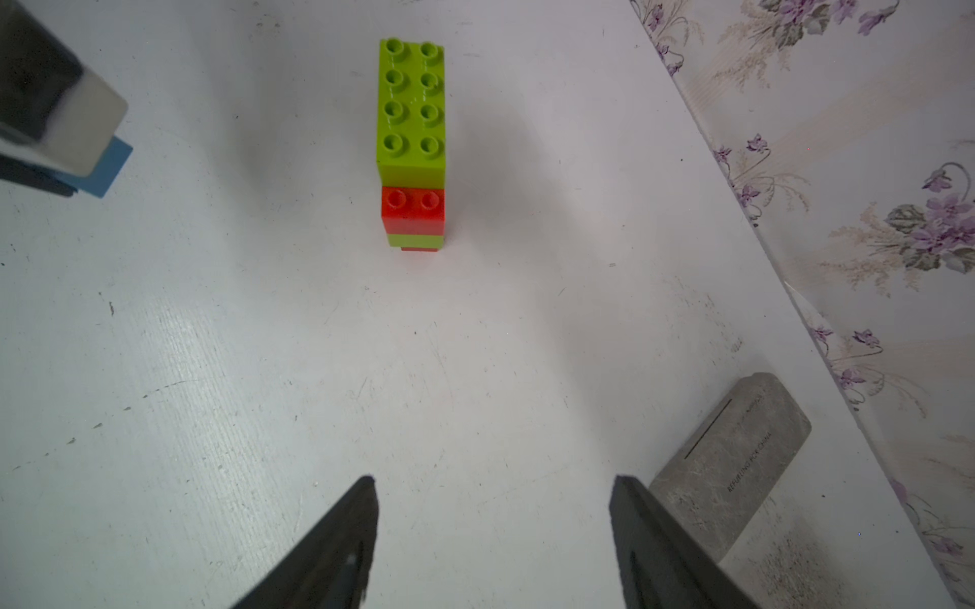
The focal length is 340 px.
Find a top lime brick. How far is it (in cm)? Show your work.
Pixel: (411, 132)
Endpoints: (378, 112), (444, 114)
Apparent size = sqrt((444 - 378)^2 + (114 - 112)^2) = 66 px
Real size ≈ 3.4 cm
Distance from the camera = focal length * real size / apparent size = 340 * 3.4 / 66 = 17.5 cm
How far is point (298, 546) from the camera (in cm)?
6.9
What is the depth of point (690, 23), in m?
0.408
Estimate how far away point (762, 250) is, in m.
0.396
